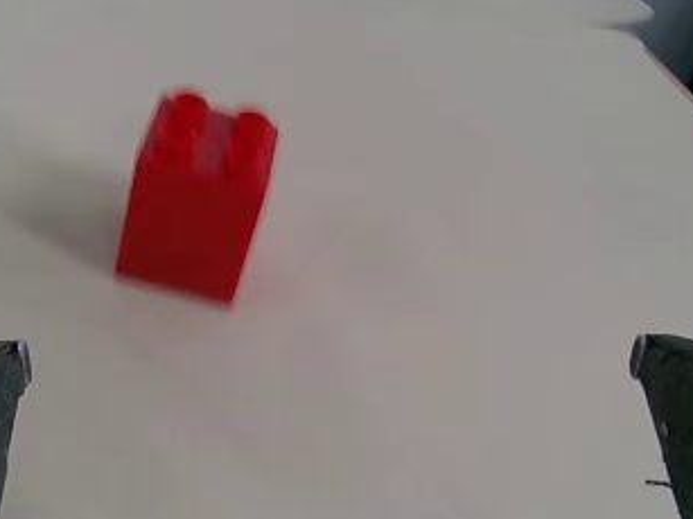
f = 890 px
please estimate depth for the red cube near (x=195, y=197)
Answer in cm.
21.0
